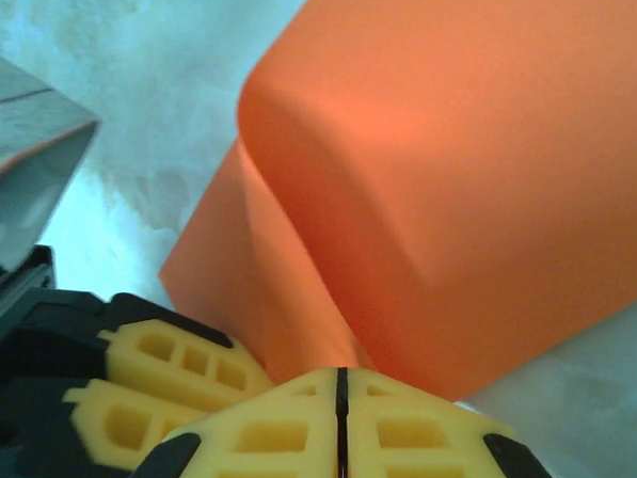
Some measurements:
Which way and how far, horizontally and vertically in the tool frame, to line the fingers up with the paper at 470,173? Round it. right: 3 centimetres; up: 4 centimetres
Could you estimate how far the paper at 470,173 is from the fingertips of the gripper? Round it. roughly 5 centimetres
